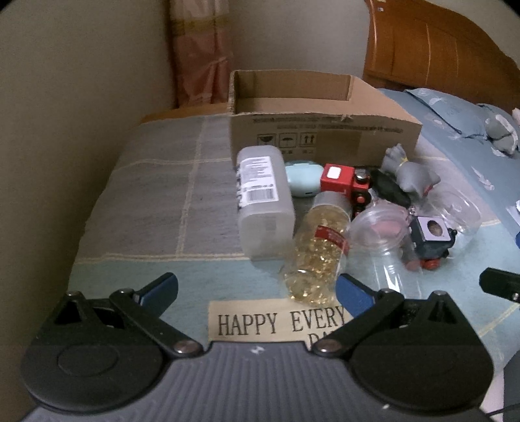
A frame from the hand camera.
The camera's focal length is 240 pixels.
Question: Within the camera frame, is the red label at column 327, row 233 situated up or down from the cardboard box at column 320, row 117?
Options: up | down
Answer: down

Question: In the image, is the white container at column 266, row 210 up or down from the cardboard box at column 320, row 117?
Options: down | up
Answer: down

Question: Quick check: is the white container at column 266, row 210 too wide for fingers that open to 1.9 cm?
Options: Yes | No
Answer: Yes

